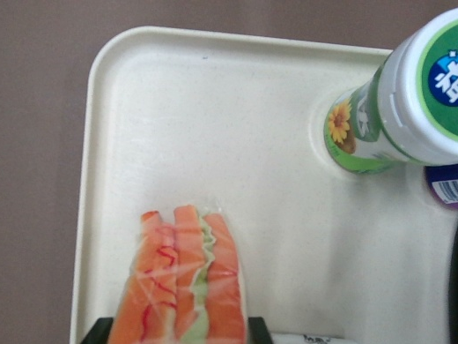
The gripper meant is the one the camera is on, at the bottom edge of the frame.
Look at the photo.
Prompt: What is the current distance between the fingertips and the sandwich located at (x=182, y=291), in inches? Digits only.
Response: 1.3

